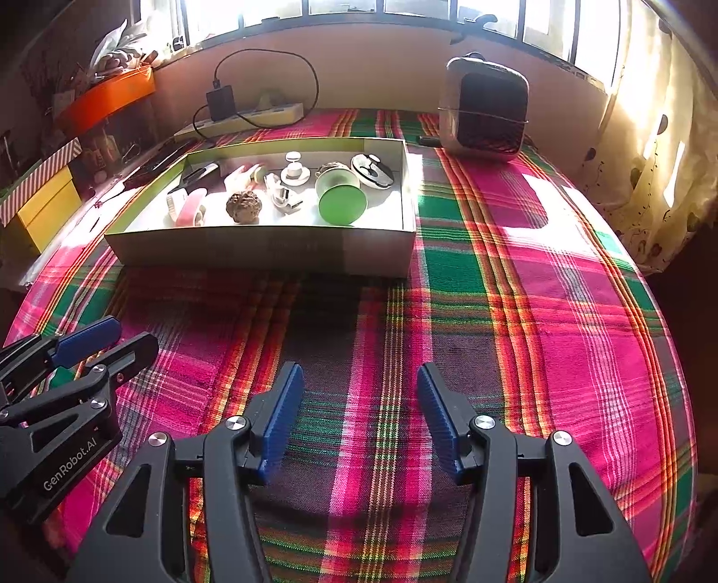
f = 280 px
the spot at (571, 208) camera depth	24.0 cm.
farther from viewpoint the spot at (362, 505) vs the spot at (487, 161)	The spot at (487, 161).
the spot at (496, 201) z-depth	23.0 cm.
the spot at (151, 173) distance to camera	28.7 cm.
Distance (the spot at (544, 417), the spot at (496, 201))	20.2 cm.
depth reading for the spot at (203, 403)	11.5 cm.
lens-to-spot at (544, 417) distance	10.7 cm.
